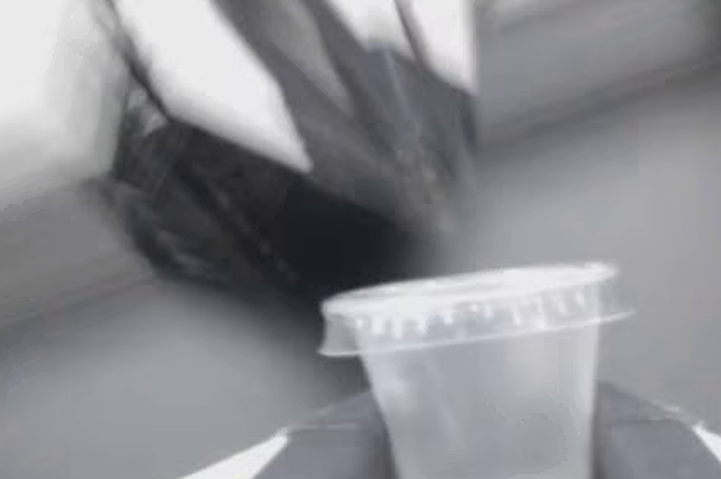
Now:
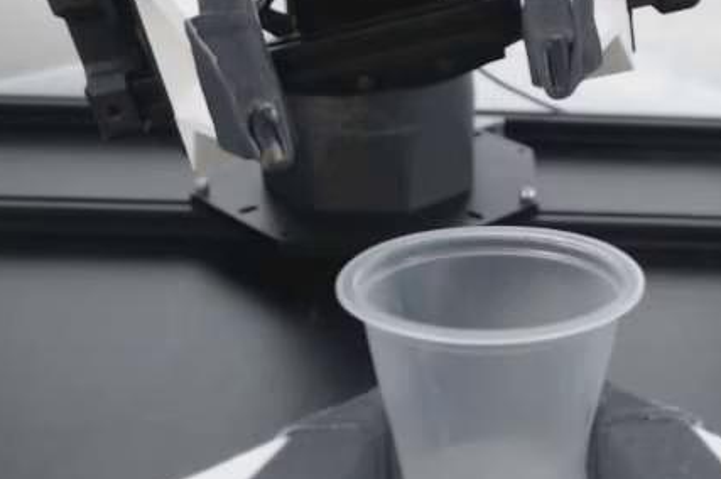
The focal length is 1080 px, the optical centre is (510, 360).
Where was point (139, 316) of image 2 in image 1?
[124, 380]
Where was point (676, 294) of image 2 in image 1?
[622, 179]
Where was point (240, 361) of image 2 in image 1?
[228, 392]
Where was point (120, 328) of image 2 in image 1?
[110, 398]
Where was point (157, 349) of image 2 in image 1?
[150, 407]
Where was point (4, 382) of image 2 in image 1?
out of view
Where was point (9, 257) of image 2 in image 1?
out of view
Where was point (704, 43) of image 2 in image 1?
out of view
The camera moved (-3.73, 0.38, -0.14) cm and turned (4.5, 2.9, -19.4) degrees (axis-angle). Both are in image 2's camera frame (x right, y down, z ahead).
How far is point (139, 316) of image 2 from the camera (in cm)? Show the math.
In image 1: (124, 380)
Lens distortion: small
Corrected for the turn = (124, 380) rotated by (-4.5, -2.9, 19.4) degrees = (64, 323)
Shift in x = 64 - 139 = -75 px
Pixels from centre = 64 - 510 = -446 px
Depth = (focal length · move right - pixels from centre · move ahead) / shift = (1080 · (-3.73) - (-446) · (-0.14)) / (-75) = (-4028.4 - 62.44) / (-75) = -4090.84 / (-75) = 54.5 cm
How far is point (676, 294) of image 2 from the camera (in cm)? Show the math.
In image 1: (622, 179)
Lens distortion: small
Corrected for the turn = (622, 179) rotated by (-4.5, -2.9, 19.4) degrees = (606, 302)
Shift in x = 606 - 676 = -70 px
Pixels from centre = 606 - 510 = 96 px
Depth = (focal length · move right - pixels from centre · move ahead) / shift = (1080 · (-3.73) - 96 · (-0.14)) / (-70) = (-4028.4 - (-13.44)) / (-70) = -4014.96 / (-70) = 57.4 cm
